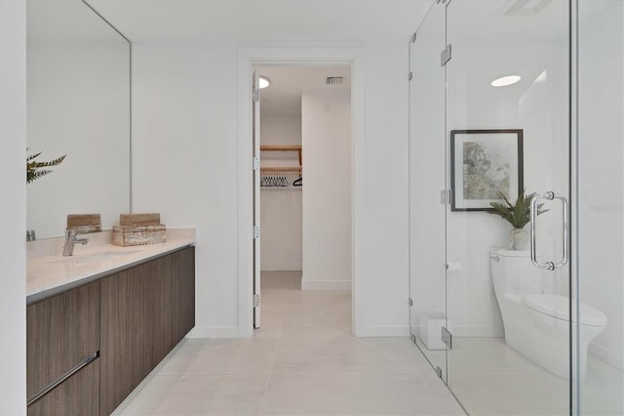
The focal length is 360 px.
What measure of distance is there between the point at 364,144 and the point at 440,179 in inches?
32.7

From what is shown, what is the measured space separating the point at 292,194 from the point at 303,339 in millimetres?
3293

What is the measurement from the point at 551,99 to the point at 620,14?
0.28 metres

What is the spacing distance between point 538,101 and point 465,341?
1.26 meters

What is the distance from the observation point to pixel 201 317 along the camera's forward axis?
2943 mm

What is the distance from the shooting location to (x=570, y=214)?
45.7 inches

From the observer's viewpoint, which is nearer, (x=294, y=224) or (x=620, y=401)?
(x=620, y=401)

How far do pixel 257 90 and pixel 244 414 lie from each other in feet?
7.96

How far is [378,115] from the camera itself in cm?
293

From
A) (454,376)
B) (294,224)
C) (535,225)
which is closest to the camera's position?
(535,225)

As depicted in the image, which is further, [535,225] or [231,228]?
[231,228]

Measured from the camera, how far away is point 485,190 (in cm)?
173

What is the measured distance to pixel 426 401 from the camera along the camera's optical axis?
6.47ft

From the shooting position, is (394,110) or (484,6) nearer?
(484,6)

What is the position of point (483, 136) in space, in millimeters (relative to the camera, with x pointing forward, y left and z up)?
(1743, -836, 350)

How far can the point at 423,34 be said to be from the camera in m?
2.55

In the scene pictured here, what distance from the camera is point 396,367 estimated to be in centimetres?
238

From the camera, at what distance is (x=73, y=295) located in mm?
1440

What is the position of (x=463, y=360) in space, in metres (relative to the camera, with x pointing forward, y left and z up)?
(1.94, -0.82, -0.83)

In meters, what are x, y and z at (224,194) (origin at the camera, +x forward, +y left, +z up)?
(2.95, 0.72, 0.11)

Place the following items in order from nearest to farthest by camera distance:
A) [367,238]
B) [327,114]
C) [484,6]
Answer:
[484,6] → [367,238] → [327,114]

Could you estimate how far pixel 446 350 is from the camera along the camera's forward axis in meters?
2.20

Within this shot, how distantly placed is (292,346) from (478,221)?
67.0 inches
